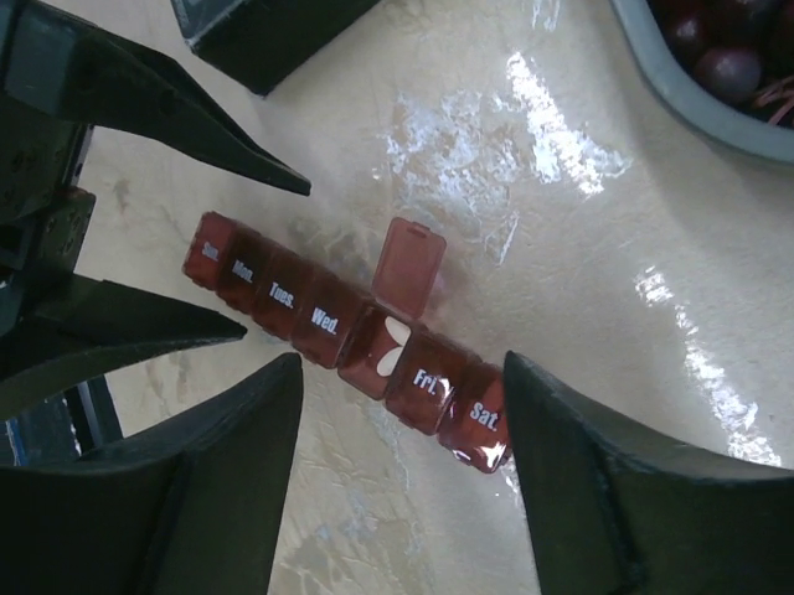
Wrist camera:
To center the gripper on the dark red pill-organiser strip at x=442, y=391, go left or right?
right
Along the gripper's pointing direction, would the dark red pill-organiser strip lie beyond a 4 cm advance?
no
